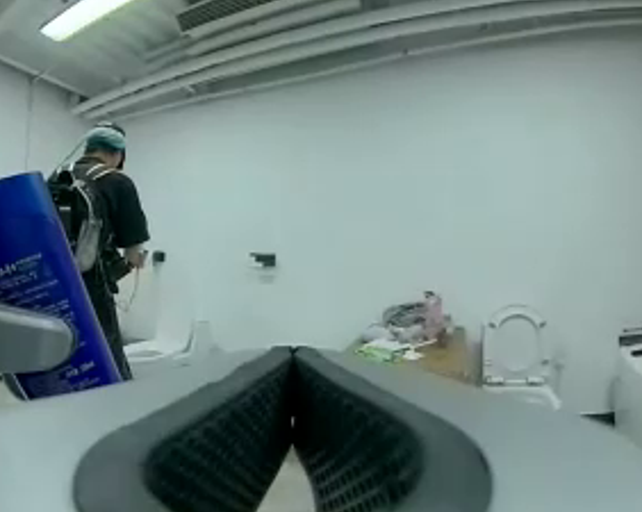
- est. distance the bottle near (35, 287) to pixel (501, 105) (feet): 7.9
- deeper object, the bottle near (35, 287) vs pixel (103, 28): pixel (103, 28)
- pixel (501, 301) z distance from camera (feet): 6.4
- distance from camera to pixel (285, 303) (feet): 8.0
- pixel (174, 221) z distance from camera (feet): 9.2
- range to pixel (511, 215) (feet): 6.3
